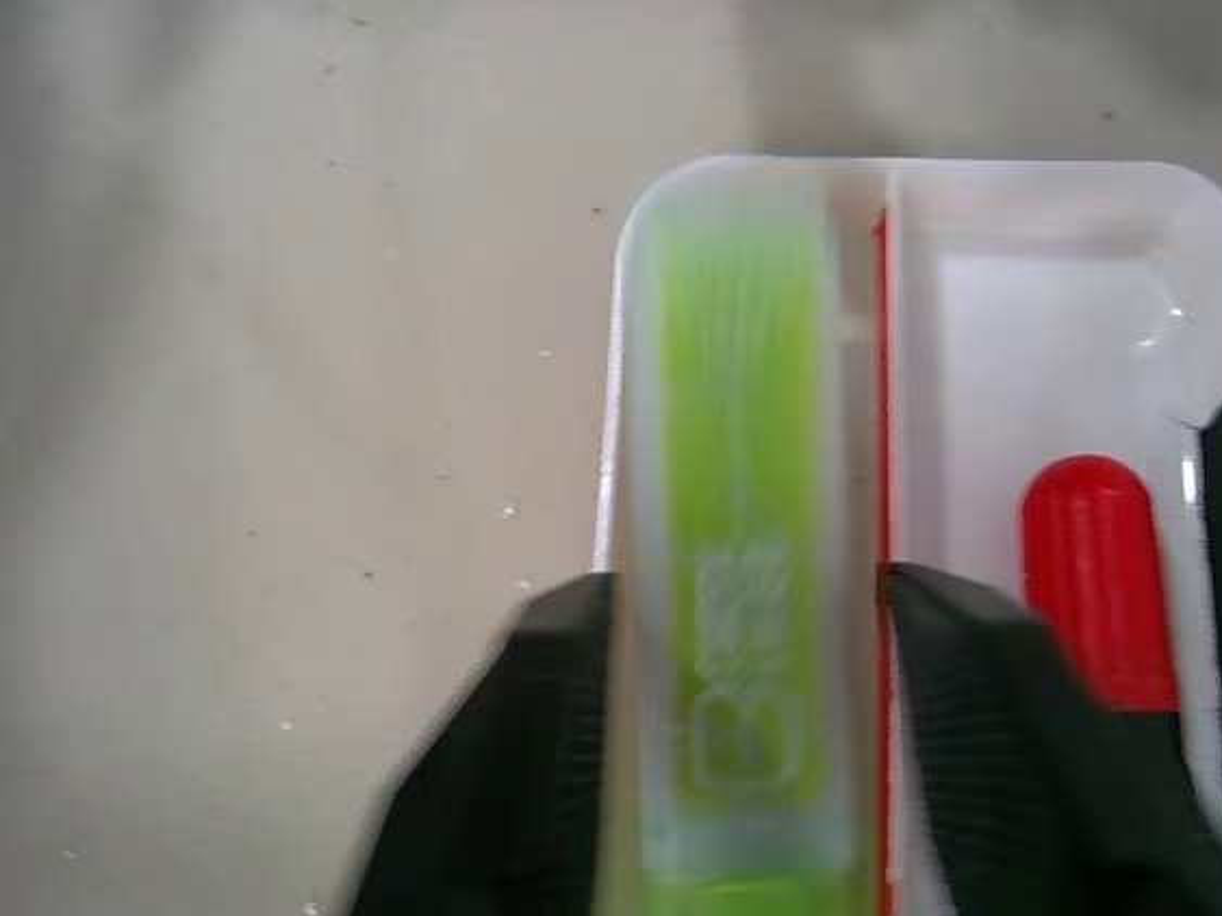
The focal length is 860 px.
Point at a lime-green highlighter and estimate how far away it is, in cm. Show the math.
Location: (734, 400)
Edges: (634, 613), (842, 606)
Span in pixels = sqrt((842 - 634)**2 + (613 - 606)**2) = 208 px
Actual span ~ 2.5 cm
Depth = focal length * actual span / span in pixels = 860 * 2.5 / 208 = 10.3 cm
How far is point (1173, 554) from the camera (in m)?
0.128
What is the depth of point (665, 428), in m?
0.108
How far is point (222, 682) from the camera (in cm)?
14.0
